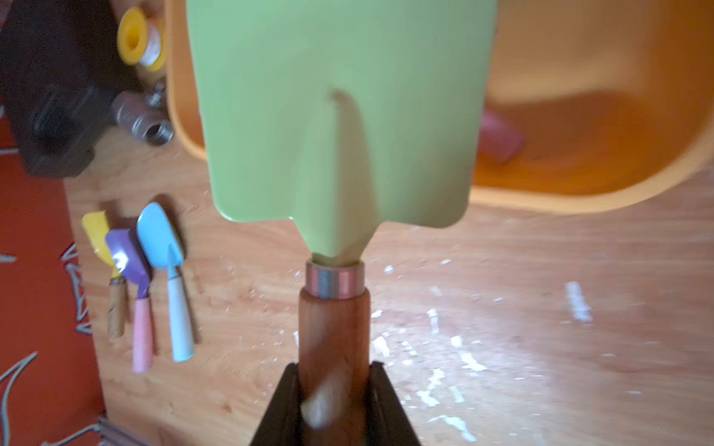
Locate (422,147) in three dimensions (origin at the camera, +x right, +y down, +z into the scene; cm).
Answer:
(1.6, -1.8, 7.2)

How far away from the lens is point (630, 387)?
0.687 ft

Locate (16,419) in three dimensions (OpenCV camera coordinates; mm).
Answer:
(-579, 312, 420)

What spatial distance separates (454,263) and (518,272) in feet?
0.15

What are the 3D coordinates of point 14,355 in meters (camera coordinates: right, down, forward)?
(-0.584, 0.212, 0.420)

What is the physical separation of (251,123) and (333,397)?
6.9 centimetres

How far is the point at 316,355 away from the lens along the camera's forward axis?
7.0 cm

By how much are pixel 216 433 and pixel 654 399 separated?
48.2 centimetres

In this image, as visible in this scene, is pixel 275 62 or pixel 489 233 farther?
pixel 489 233

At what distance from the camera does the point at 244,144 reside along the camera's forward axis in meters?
0.07

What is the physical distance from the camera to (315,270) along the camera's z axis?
7.2 cm

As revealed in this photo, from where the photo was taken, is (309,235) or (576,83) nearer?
(309,235)

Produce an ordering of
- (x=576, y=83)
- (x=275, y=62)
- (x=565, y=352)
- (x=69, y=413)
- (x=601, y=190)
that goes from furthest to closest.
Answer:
(x=69, y=413) > (x=565, y=352) > (x=576, y=83) > (x=601, y=190) > (x=275, y=62)

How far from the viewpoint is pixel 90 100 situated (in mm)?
303

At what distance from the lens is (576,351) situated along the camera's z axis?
0.22 meters

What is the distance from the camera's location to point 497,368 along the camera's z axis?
239 millimetres

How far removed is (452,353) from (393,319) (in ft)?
0.18

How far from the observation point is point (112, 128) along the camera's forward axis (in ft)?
1.27

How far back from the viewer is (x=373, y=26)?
0.215 feet

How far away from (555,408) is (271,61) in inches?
11.52

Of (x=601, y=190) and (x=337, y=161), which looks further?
(x=601, y=190)

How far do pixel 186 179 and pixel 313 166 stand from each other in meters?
0.35

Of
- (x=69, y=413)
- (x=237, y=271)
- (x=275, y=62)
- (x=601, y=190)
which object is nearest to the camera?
(x=275, y=62)
